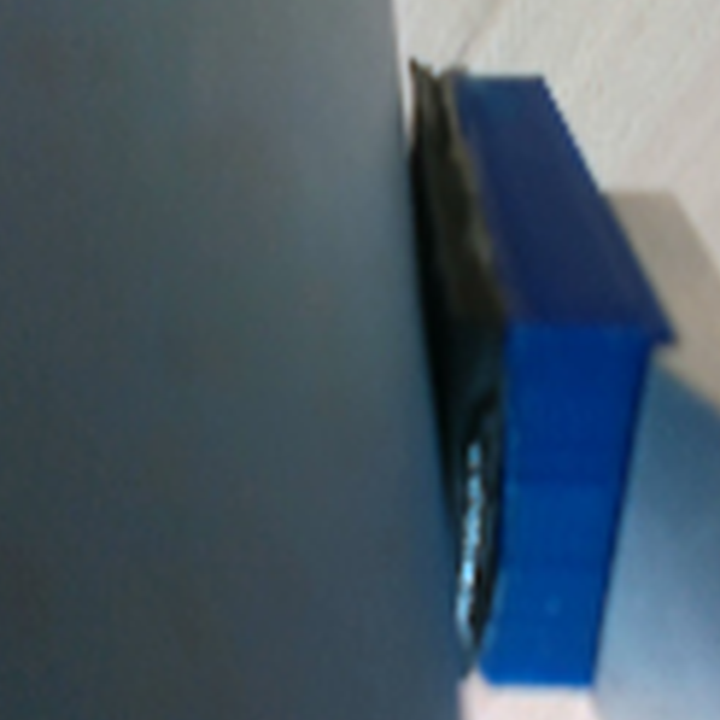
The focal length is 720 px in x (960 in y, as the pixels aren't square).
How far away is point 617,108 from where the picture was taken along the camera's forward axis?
7.33 inches

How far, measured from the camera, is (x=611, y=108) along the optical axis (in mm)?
186

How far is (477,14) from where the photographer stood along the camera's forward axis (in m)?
0.176

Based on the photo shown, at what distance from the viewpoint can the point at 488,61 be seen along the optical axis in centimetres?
18.0

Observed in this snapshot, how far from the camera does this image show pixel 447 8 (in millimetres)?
175

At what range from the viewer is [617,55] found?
7.11 inches

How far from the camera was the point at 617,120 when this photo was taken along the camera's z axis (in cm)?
18.8

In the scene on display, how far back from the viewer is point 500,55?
180 millimetres
